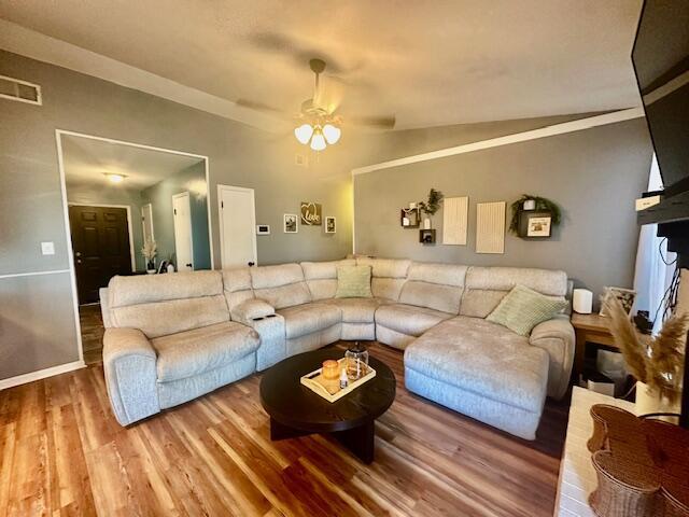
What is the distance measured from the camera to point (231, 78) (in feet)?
8.92

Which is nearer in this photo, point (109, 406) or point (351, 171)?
point (109, 406)

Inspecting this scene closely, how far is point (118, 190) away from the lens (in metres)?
5.85

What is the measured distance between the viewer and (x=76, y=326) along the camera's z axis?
2846 millimetres

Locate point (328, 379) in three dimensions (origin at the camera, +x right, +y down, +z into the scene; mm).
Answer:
(-101, 780, 1741)

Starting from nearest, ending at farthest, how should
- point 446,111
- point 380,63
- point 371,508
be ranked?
point 371,508 < point 380,63 < point 446,111

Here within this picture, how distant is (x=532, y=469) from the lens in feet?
5.14

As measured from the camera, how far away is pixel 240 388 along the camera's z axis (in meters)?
2.43

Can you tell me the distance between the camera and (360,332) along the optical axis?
3334 millimetres

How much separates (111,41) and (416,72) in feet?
8.41

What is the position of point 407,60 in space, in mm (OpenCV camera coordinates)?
(483, -1514, 2070)

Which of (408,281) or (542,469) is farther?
(408,281)

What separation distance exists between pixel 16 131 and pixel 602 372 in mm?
5590

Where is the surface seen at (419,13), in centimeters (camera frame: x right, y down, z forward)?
(44, -143, 158)

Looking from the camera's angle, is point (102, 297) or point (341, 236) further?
point (341, 236)

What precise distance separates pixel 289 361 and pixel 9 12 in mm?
3314

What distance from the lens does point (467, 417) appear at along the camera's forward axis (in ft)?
6.64

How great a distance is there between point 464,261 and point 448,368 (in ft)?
7.03

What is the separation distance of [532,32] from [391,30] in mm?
842

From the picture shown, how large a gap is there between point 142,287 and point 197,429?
142 cm

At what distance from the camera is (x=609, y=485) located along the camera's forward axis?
729mm

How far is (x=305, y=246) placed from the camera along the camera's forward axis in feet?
16.3

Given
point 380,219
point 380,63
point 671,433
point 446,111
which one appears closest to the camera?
point 671,433
